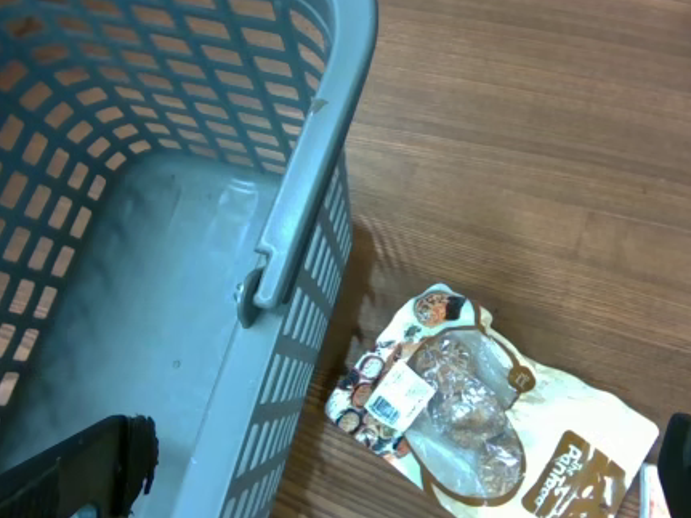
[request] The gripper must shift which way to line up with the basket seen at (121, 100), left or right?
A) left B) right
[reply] A
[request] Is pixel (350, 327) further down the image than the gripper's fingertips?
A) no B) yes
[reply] A
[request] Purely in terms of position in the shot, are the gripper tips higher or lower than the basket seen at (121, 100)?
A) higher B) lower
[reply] B
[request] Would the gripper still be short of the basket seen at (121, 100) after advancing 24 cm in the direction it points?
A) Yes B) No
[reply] A
